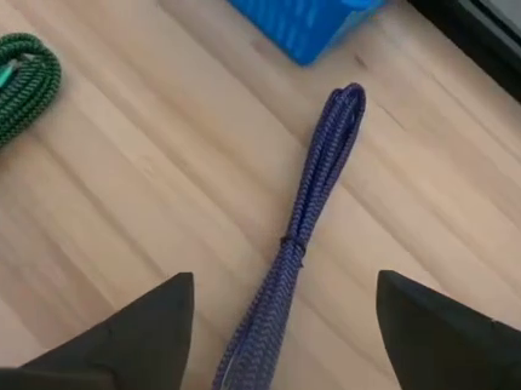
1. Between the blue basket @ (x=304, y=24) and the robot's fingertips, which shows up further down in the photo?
The robot's fingertips are further down in the photo.
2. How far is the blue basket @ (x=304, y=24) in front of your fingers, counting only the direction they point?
Around 11.3 centimeters to go.
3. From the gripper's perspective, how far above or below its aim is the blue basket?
Moving 7.8 centimeters up aligns it.
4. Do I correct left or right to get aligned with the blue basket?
That's right.
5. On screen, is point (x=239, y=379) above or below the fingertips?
In the image, point (x=239, y=379) is below the fingertips.
